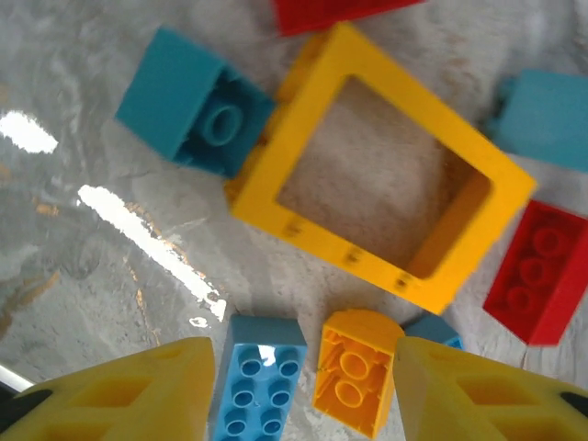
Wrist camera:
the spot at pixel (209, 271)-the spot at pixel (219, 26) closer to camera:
the spot at pixel (219, 26)
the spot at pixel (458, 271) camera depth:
14.0 centimetres
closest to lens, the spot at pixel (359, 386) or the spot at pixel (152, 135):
the spot at pixel (152, 135)
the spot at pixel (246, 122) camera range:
12.0 centimetres
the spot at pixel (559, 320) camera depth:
16.6 centimetres
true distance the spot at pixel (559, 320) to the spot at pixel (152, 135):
18.9 centimetres
